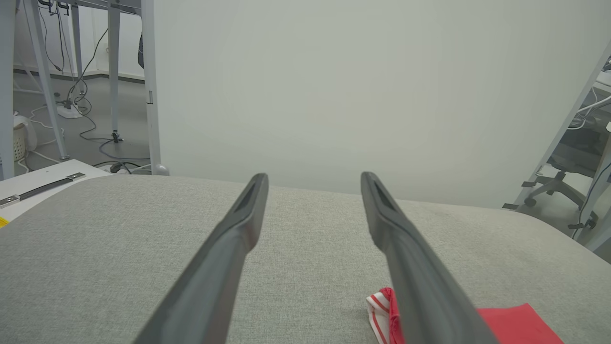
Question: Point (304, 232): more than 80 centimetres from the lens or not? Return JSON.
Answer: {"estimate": false}

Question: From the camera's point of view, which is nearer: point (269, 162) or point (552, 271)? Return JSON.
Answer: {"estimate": "point (552, 271)"}

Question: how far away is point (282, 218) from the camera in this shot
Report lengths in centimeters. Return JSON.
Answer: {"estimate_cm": 35.5}

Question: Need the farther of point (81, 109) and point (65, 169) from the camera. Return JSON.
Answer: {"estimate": "point (81, 109)"}

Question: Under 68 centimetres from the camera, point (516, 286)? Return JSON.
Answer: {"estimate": true}

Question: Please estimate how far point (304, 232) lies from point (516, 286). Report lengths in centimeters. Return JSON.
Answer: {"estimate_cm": 30.4}

